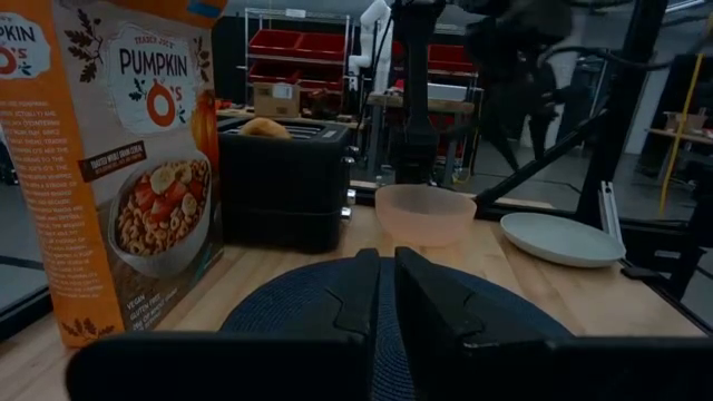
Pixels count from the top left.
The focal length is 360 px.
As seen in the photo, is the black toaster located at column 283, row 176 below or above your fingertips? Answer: above
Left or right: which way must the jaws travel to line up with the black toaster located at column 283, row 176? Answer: left
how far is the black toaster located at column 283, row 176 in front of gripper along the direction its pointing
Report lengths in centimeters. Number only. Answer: 39.7
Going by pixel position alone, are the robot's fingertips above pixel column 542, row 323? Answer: yes
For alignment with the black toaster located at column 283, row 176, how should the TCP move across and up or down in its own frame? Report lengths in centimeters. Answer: left 11.9 and down 8.3
